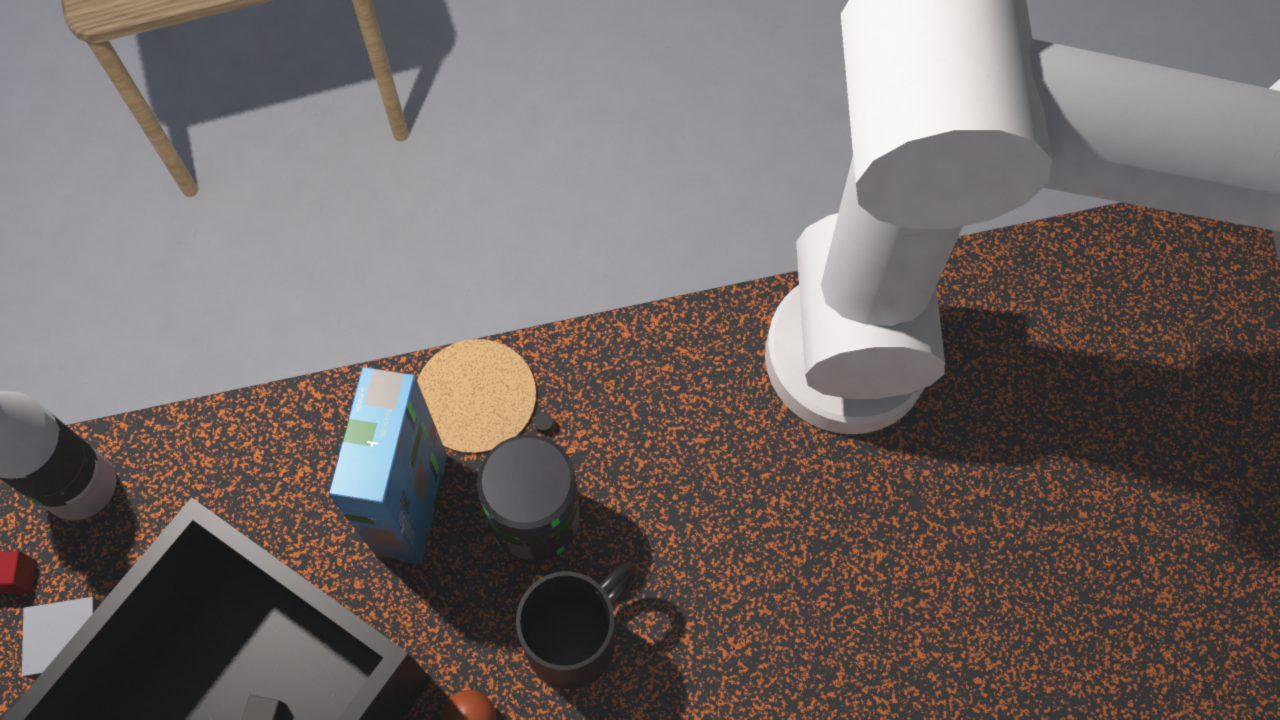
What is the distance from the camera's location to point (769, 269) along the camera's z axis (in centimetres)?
211.5

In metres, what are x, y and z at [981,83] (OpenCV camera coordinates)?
(0.182, -0.148, 0.653)

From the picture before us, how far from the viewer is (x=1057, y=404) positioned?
41.88 inches

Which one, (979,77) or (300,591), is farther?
(300,591)

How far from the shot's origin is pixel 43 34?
228.1 centimetres

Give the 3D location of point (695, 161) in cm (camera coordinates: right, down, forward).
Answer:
(10.0, -35.6, 219.7)

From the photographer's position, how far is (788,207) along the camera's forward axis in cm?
216.3

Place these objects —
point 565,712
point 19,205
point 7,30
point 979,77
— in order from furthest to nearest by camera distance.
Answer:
1. point 7,30
2. point 19,205
3. point 565,712
4. point 979,77

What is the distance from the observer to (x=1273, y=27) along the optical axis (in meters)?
2.33

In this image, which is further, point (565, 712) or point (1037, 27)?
point (1037, 27)

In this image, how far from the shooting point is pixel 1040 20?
7.649ft

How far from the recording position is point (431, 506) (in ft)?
3.28

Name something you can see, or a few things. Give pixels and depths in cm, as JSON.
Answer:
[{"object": "cap", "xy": [543, 423], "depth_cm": 103.7}, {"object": "box", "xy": [390, 466], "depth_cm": 84.2}]

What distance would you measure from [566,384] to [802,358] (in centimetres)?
20.4

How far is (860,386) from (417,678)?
1.349 feet

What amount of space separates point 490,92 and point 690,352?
4.285 feet

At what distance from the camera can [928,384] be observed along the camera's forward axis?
975mm

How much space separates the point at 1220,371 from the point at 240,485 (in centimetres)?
85.2
